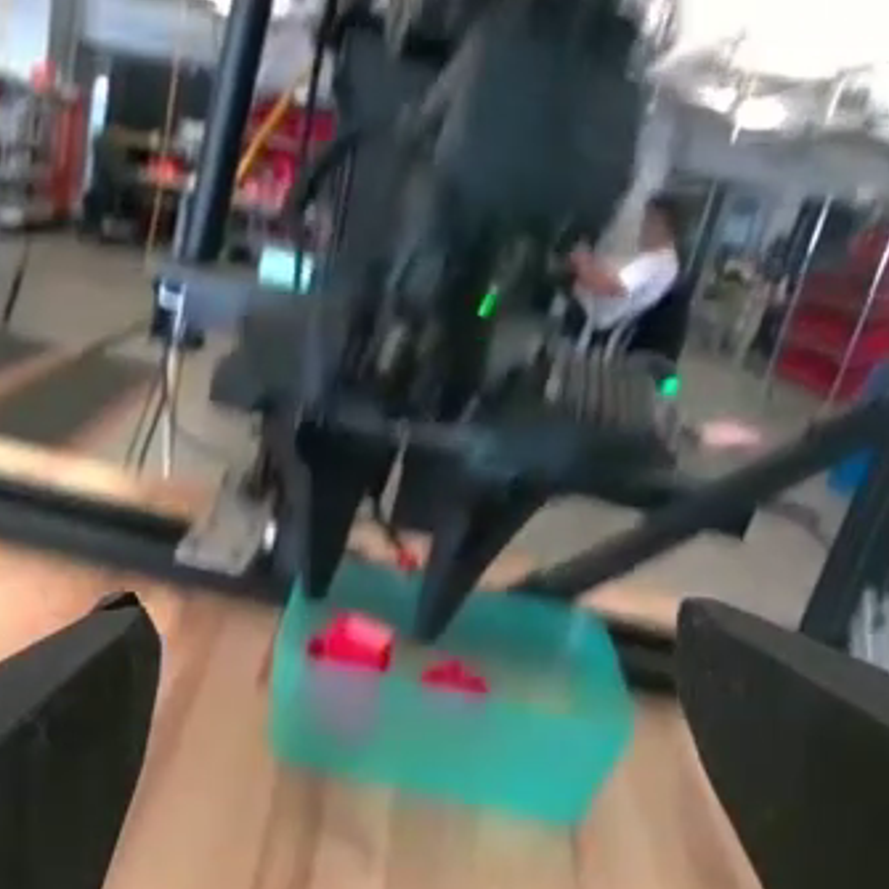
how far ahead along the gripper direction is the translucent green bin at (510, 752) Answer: 0.26 m
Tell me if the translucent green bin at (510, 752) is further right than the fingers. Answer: Yes
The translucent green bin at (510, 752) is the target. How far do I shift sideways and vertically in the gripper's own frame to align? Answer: Right 0.07 m / down 0.22 m
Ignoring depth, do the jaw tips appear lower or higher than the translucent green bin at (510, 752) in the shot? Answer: Higher
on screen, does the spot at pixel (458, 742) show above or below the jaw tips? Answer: Below
